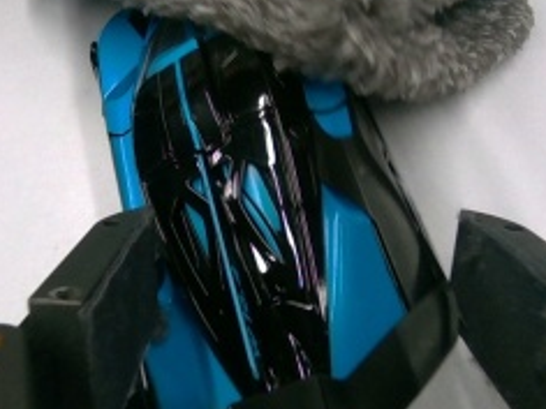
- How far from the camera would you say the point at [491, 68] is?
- 16.7 cm
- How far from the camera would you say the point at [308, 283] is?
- 10.2 cm
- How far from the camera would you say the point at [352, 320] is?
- 10.0 cm
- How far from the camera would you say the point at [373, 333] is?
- 10.0 cm
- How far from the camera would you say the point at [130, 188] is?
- 10.8 cm
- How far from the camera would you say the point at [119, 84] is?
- 12.7 cm
